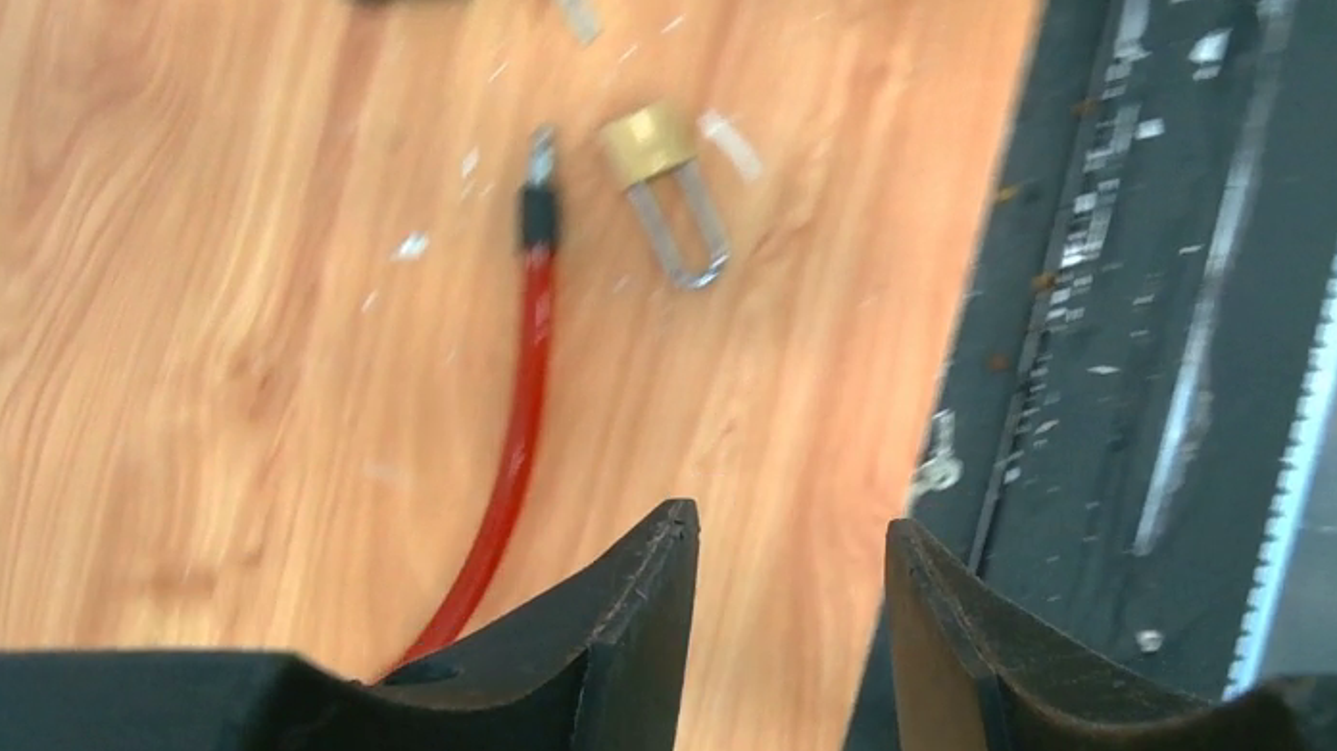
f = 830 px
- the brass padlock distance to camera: 329 mm
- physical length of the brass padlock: 73 mm
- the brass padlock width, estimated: 30 mm
